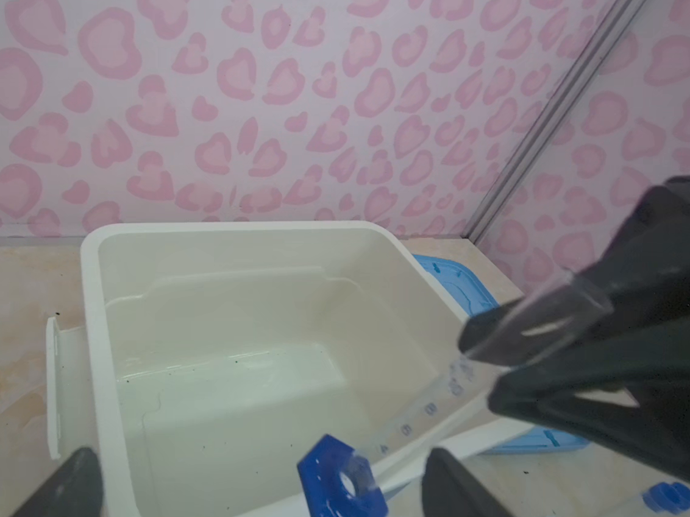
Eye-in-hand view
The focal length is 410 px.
Question: Straight-line distance, the small blue-based cylinder at pixel (408, 429) to the point at (170, 92)? A rough figure will do.
Answer: 47 cm

Question: How far off is the point at (525, 88) from whoever took this picture? A rough figure will do.
Answer: 81 cm

Question: For my depth test, please say which of the point at (170, 92) and the small blue-based cylinder at pixel (408, 429) is the farther object.
Answer: the point at (170, 92)

Question: how far is the point at (562, 455) from the point at (492, 32) in real life
A rough figure will do.
Answer: 58 cm

Question: Is the point at (525, 13) or the point at (562, 455) the nearer one?
Answer: the point at (562, 455)

